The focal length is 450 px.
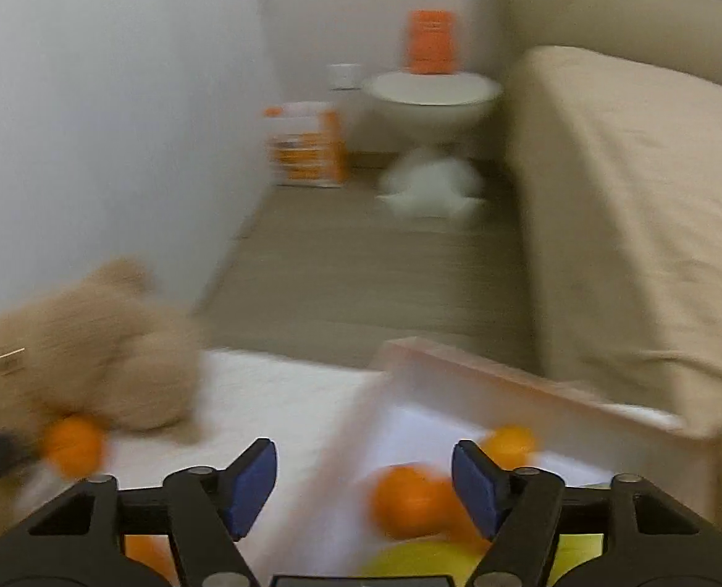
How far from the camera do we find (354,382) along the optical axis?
1.035 feet

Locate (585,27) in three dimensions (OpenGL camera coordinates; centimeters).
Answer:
(54.7, 67.7, -90.8)

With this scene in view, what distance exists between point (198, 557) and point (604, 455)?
24.0 cm

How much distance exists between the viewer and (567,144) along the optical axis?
2.189ft

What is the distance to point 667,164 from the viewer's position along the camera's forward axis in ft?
1.622

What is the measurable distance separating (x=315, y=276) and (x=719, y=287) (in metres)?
1.002

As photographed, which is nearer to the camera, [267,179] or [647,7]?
[647,7]

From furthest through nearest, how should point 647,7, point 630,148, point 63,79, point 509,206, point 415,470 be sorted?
point 509,206 > point 647,7 > point 63,79 > point 630,148 > point 415,470

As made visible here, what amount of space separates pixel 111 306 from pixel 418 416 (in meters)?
0.204

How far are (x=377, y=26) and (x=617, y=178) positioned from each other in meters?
1.035

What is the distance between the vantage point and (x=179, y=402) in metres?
0.266

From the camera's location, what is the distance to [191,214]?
1.084 meters

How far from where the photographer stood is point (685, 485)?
0.202 meters

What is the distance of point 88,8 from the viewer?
60.1 centimetres

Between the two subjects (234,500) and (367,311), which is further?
(367,311)

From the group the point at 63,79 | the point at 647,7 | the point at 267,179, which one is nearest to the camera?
the point at 63,79

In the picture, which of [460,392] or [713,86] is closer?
[460,392]

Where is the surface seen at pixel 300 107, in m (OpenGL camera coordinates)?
(-0.199, 0.618, -1.432)

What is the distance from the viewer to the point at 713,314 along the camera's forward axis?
31.3cm

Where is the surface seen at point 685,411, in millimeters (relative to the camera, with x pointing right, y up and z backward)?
(243, -82, -274)

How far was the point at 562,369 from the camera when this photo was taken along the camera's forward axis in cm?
59.4

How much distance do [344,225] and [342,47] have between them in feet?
1.913

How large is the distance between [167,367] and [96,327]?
0.162ft
